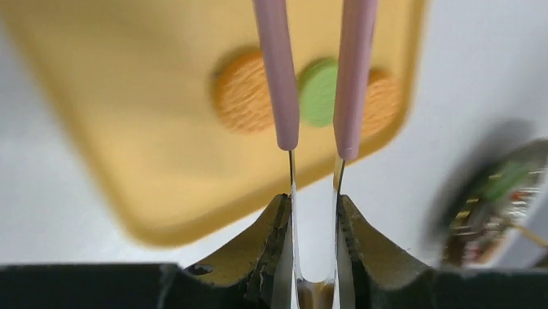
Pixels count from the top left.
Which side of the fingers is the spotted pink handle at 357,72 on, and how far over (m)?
right 0.014
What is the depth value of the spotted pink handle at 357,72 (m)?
0.118
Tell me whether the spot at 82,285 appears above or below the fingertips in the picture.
below
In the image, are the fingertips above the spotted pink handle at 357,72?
no
